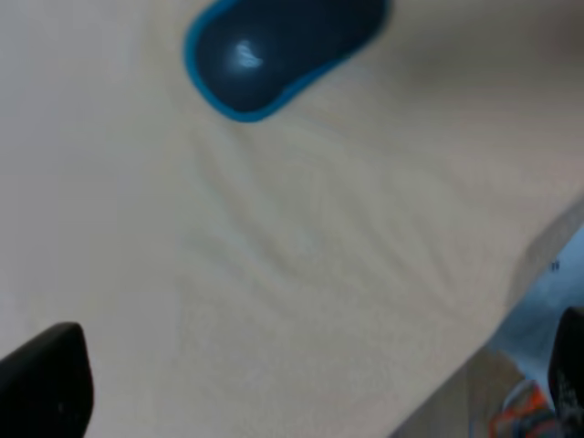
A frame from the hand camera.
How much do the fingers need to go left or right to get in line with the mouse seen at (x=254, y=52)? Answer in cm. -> left 2.1
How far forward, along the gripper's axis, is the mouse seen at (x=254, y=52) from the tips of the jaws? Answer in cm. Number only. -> 14.7
